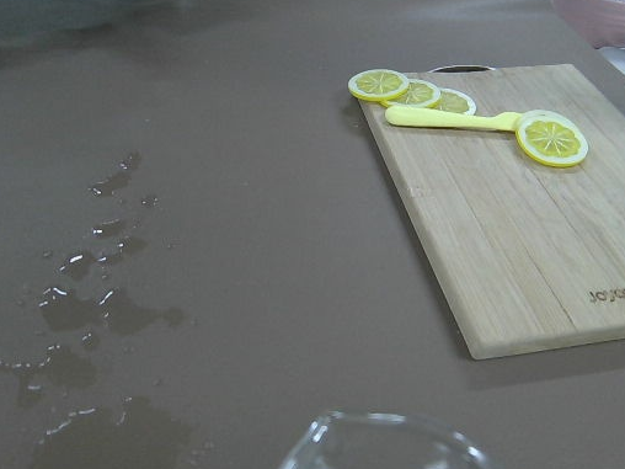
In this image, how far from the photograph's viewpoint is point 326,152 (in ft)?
1.64

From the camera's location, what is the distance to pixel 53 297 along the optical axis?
1.220 ft

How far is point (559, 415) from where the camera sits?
318mm

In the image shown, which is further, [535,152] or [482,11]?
[482,11]

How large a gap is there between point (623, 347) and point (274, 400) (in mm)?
222

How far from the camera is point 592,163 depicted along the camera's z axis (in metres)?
0.47

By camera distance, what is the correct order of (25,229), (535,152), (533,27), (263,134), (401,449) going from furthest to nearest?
1. (533,27)
2. (263,134)
3. (535,152)
4. (25,229)
5. (401,449)

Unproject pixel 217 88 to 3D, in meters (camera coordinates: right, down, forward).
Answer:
(-0.095, -0.146, 0.574)

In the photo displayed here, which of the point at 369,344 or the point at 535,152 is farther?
the point at 535,152

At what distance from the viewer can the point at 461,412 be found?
318mm

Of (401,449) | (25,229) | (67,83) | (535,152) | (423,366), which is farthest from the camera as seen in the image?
(67,83)

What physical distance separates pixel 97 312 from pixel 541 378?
0.28 m

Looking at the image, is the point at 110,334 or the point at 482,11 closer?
the point at 110,334

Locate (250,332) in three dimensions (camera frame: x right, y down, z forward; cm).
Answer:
(-3.9, 6.2, 35.5)

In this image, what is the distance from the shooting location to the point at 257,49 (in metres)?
0.64

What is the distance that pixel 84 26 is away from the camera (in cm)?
66.5

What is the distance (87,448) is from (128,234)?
0.535ft

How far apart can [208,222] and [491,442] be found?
9.72 inches

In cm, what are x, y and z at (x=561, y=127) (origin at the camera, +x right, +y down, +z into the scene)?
(21.4, -9.2, 48.4)

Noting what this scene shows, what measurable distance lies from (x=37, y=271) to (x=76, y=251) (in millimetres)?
28

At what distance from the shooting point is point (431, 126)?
0.50 meters

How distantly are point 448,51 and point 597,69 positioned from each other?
0.17m

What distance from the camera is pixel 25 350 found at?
1.119 feet
